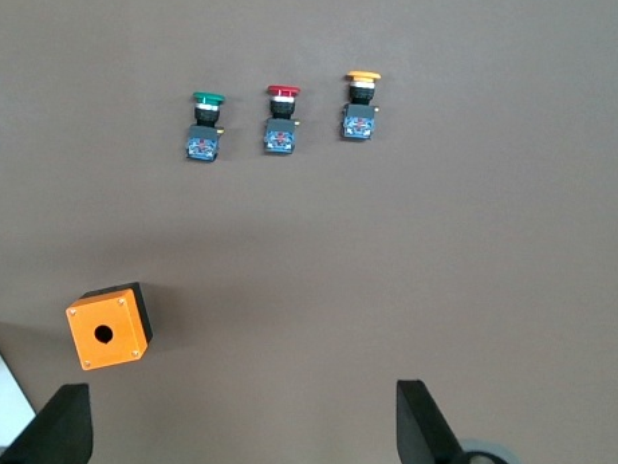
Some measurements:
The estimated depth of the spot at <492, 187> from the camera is 65.6 centimeters.
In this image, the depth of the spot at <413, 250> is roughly 66.5 centimeters.
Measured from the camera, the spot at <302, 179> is 63.9 centimeters away.
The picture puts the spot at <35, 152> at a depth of 61.0 centimeters.
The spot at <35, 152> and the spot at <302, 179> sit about 32.9 centimeters from each other.
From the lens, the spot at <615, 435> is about 73.4 centimeters away.
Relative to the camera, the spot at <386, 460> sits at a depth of 72.0 centimeters.
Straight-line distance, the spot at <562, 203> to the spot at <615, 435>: 33.0 centimeters.
